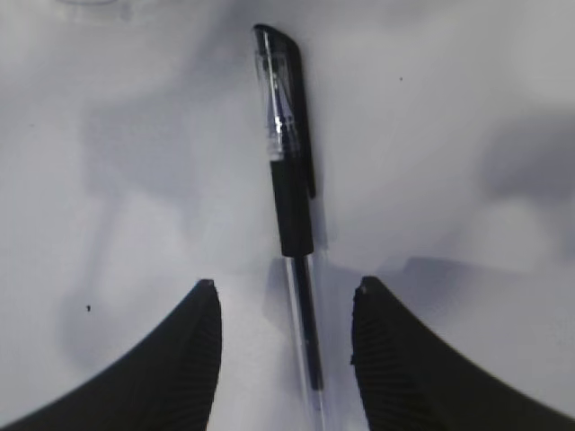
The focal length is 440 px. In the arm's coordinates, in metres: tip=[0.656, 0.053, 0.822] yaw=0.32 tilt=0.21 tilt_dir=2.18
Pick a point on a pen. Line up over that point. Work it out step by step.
Pen: pixel (292, 202)
Spot straight below the gripper: (287, 265)
Gap right in the image ≈ 0.002 m
Gap up in the image ≈ 0.022 m
Image right, in the arm's axes = (cos(yaw), sin(yaw)) = (cos(0.32), sin(0.32)) = (0.949, 0.315)
Image up, in the arm's axes = (-sin(yaw), cos(yaw)) = (-0.315, 0.949)
Move = gap right · image right + gap up · image up = 0.002 · (0.949, 0.315) + 0.022 · (-0.315, 0.949) = (-0.005, 0.022) m
Target = tip + move = (0.656, 0.053) + (-0.005, 0.022) = (0.651, 0.075) m
Length of the move = √((-0.005)² + 0.022²) = 0.023 m
Lined up to begin with (within 0.02 m)? 0.023 ≥ 0.02, so no
